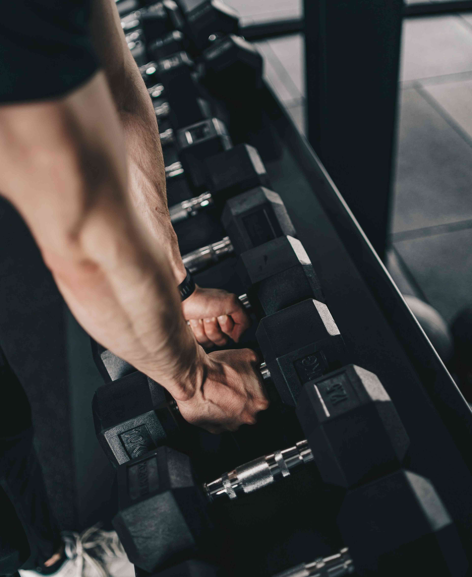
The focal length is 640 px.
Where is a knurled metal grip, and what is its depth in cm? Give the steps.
Position in the image: (258, 472)
Opposite edges: (206, 495), (310, 450)
Size in the image = sqrt((310 - 206)^2 + (495 - 450)^2) = 113 px
True size: about 13.5 cm
Depth = focal length * true size / size in the image = 640 * 13.5 / 113 = 76.5 cm
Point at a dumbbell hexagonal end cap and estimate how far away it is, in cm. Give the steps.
Position in the image: (160, 509)
Opposite edges: (156, 569), (158, 449)
Size in the image = sqrt((158 - 156)^2 + (569 - 449)^2) = 120 px
True size: about 13.2 cm
Depth = focal length * true size / size in the image = 640 * 13.2 / 120 = 70.4 cm
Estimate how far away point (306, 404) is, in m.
0.730
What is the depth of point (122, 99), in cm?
90.0
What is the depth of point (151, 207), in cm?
91.0
